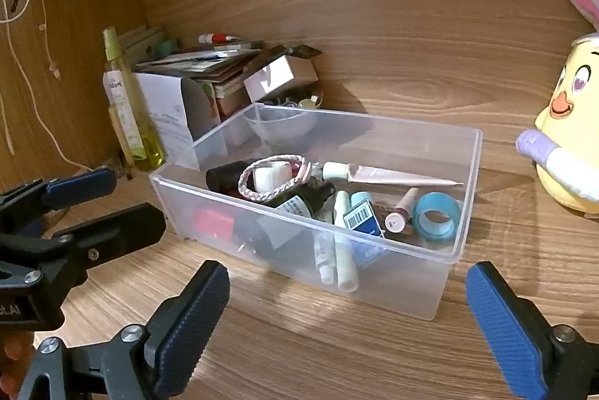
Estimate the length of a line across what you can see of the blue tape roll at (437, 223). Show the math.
Real span ≈ 4.0 cm
Edges: (430, 241), (441, 193)
Apparent span = √((441 − 430)² + (241 − 193)²) = 49 px
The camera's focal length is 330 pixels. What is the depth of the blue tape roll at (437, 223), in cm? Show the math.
Depth = focal length × real span ÷ apparent span = 330 × 4.0 ÷ 49 = 26.9 cm
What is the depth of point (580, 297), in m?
0.196
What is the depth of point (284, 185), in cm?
29.3
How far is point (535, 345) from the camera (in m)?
0.065
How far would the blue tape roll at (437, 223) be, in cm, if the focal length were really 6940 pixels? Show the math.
Depth = focal length × real span ÷ apparent span = 6940 × 4.0 ÷ 49 = 566.5 cm
